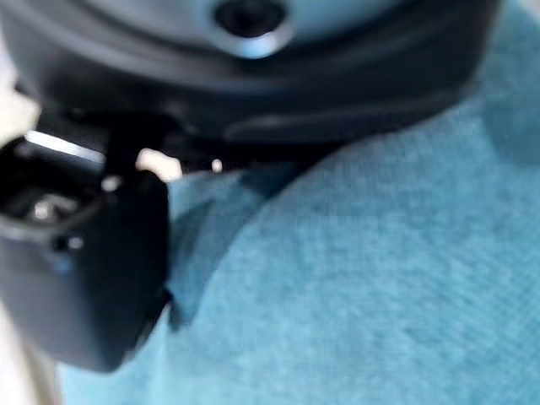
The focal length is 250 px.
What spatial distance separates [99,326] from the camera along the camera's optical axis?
7.3 centimetres

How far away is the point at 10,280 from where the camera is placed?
0.065m

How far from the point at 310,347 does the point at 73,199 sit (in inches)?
2.91

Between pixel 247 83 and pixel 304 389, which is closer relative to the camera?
pixel 247 83

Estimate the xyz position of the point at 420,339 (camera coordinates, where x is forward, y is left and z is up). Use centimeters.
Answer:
(6.4, -3.8, -3.3)

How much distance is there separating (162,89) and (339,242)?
58 mm

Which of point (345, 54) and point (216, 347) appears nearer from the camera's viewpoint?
point (345, 54)

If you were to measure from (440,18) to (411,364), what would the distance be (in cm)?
7.4

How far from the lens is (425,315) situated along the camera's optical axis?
6.4cm

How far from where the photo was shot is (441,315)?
0.063m

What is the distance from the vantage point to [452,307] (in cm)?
6.3

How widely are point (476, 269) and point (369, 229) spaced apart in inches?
1.06

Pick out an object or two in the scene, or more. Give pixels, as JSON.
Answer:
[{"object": "teal cloth", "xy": [380, 269]}]

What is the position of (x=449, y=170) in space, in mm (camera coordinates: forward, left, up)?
(69, -49, 11)

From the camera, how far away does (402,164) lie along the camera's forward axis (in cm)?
7.0

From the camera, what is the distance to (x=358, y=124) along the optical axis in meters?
0.062

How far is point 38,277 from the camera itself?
6.2 cm
